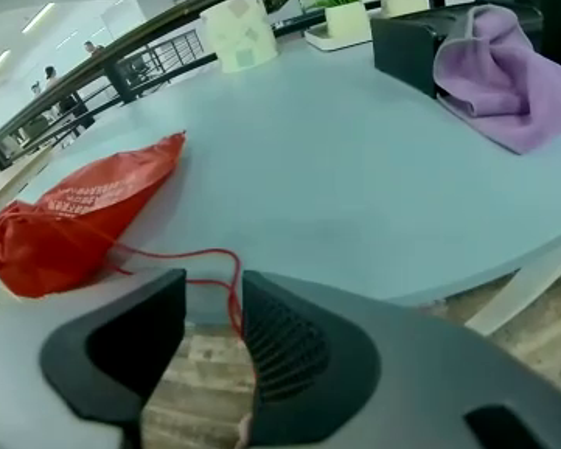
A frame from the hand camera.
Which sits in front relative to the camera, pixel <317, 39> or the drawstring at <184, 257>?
The drawstring at <184, 257>
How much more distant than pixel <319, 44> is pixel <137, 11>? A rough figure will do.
230 centimeters
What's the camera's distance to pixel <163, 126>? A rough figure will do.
40 centimeters
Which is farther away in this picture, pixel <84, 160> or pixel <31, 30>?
Pixel <31, 30>
